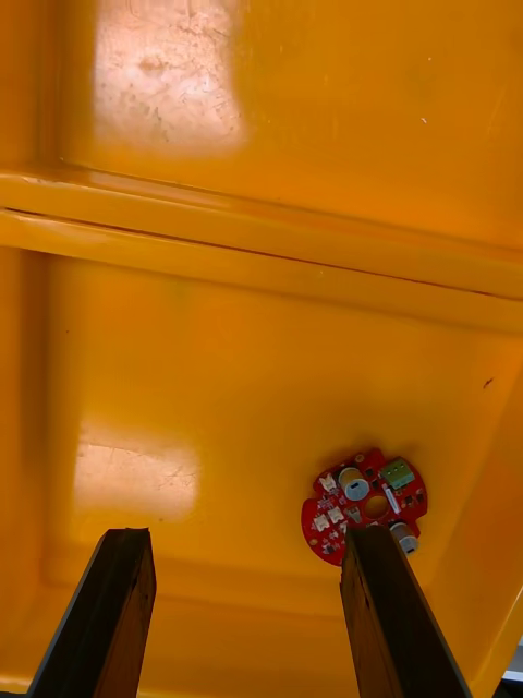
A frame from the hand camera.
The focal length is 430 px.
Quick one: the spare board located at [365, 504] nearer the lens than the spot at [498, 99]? Nope
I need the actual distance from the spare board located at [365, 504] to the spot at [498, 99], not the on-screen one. About 26 centimeters
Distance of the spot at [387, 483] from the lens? About 29 centimeters
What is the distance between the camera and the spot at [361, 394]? About 28 centimeters
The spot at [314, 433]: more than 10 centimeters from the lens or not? Yep
